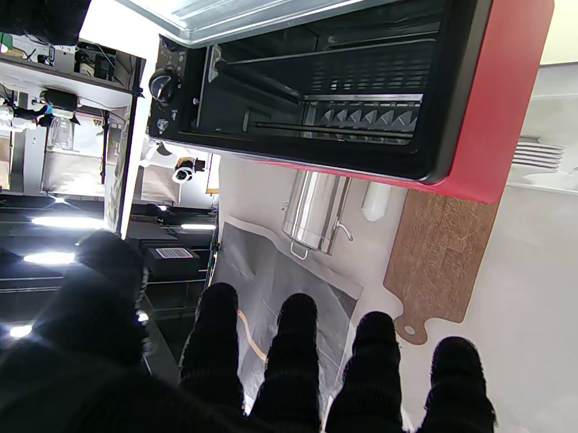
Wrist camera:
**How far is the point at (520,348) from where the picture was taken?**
about 42.7 centimetres

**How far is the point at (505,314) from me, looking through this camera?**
about 44.3 centimetres

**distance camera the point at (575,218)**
about 39.5 centimetres

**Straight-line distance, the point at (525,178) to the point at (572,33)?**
about 17.1 centimetres

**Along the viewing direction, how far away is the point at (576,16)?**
about 31.7 centimetres

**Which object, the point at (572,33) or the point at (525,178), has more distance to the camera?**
the point at (525,178)

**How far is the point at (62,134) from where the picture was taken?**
about 255.8 centimetres

